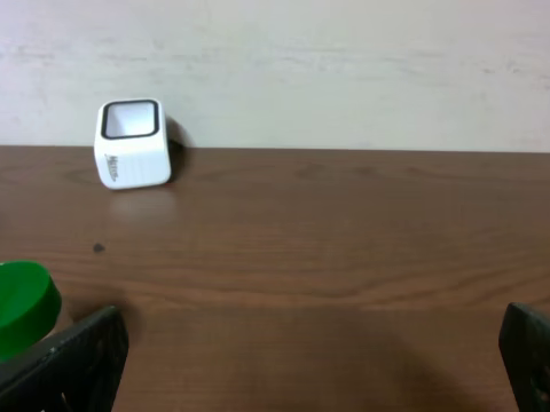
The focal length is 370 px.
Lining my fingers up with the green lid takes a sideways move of 0.175m left.
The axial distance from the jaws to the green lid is 0.095m.
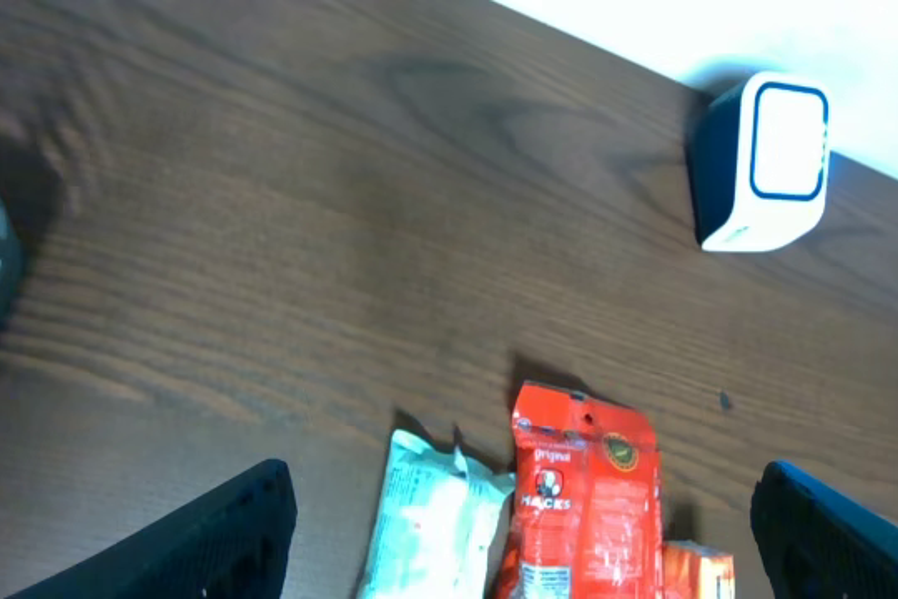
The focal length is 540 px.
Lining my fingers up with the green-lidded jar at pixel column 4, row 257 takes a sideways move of 0.266m left.
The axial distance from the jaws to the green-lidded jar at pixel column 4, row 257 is 0.187m.
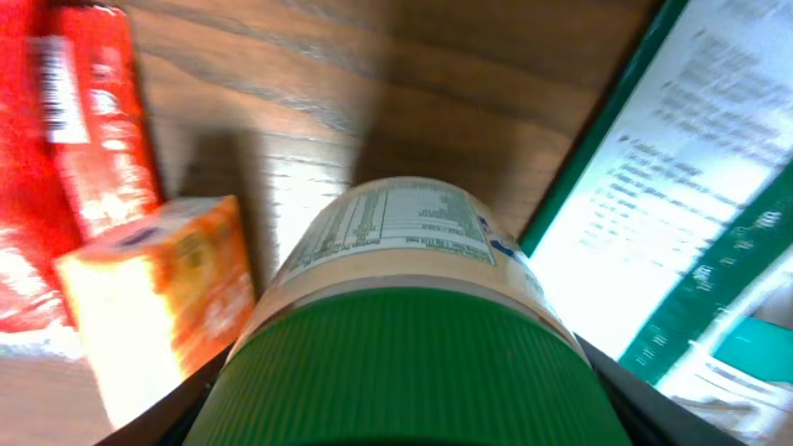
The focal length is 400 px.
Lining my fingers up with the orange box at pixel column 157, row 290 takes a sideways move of 0.062m left.
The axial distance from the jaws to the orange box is 0.017m.
